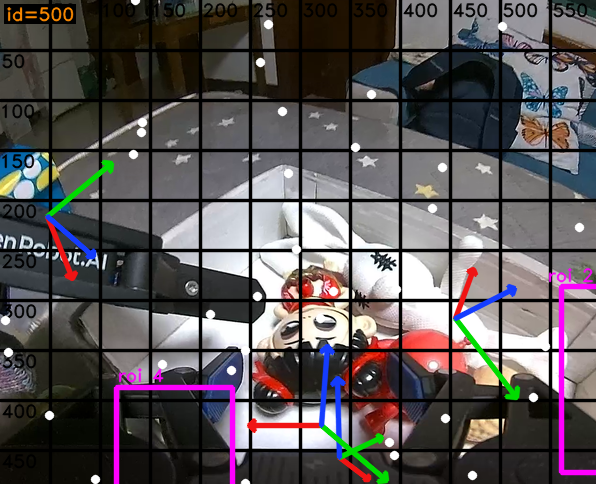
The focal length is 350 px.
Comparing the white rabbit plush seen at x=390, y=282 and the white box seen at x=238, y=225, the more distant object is the white box.
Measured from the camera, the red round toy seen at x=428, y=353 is 0.165 m away.
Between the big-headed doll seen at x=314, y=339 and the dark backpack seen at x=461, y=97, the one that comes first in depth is the big-headed doll.
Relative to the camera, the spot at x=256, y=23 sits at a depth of 2.123 m.
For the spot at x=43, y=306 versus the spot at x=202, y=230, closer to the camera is the spot at x=202, y=230.
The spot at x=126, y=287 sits 0.081 m from the camera.
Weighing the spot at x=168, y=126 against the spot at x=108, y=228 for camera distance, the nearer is the spot at x=108, y=228.
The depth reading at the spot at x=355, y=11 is 1.888 m.
